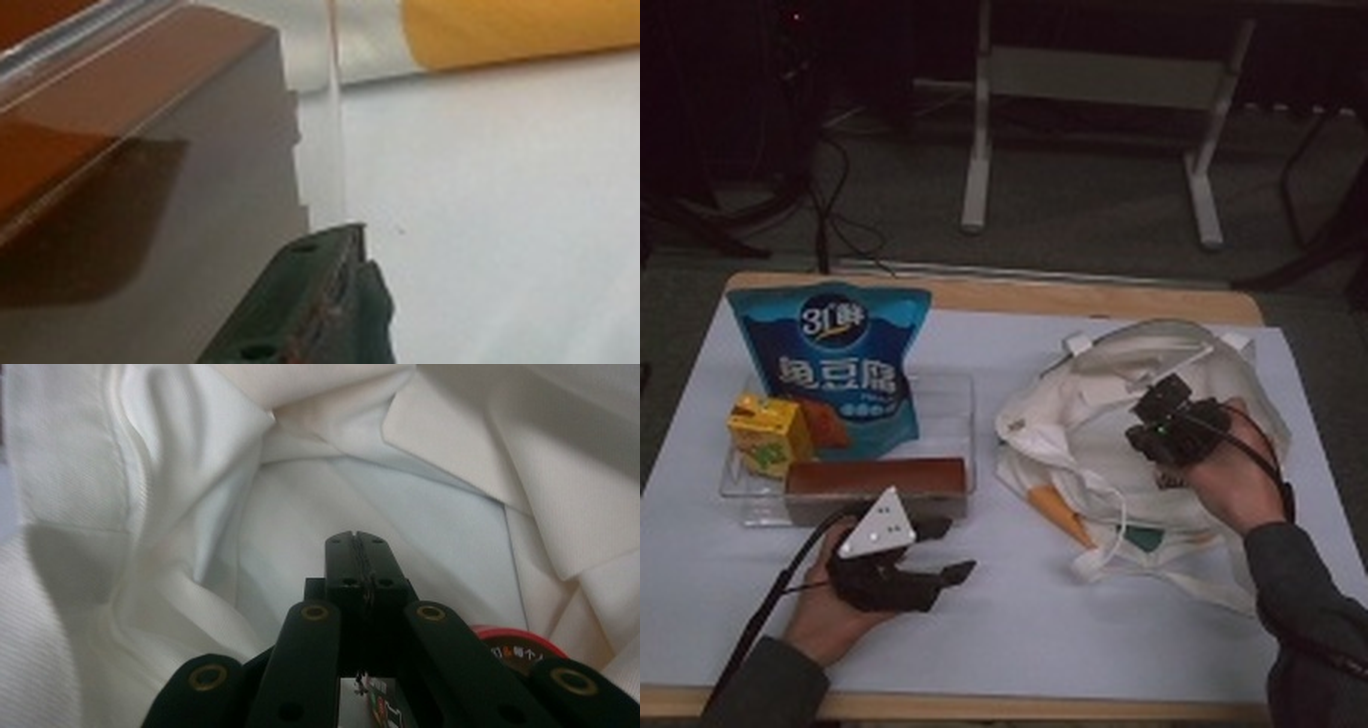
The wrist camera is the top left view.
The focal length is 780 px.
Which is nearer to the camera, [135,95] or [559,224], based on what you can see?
[135,95]

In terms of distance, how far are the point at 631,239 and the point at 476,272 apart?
0.115 feet

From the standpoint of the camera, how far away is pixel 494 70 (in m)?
0.20

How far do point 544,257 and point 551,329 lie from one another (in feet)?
0.06

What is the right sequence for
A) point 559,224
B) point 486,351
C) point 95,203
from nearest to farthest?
point 95,203
point 486,351
point 559,224

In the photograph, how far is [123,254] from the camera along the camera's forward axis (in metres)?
0.10

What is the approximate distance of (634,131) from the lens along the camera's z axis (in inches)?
7.23

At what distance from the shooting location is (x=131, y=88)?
97 mm

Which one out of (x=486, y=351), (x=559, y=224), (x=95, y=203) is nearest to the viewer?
(x=95, y=203)

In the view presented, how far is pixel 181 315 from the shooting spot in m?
0.10

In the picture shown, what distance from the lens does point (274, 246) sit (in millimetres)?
111

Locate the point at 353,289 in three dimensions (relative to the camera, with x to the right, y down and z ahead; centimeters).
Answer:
(0.4, 1.2, 8.4)

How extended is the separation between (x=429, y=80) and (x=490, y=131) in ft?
0.08

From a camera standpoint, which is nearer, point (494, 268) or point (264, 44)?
point (264, 44)

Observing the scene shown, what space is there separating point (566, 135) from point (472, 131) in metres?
0.02

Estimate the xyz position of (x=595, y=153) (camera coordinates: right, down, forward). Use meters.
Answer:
(0.065, -0.007, 0.179)

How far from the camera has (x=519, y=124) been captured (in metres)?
0.19

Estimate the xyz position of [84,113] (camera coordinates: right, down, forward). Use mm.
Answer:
(-25, -7, 94)

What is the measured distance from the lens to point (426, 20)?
18.6 cm

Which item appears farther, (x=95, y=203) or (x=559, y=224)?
(x=559, y=224)

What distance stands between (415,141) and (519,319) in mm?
56

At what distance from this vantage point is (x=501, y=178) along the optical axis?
174mm
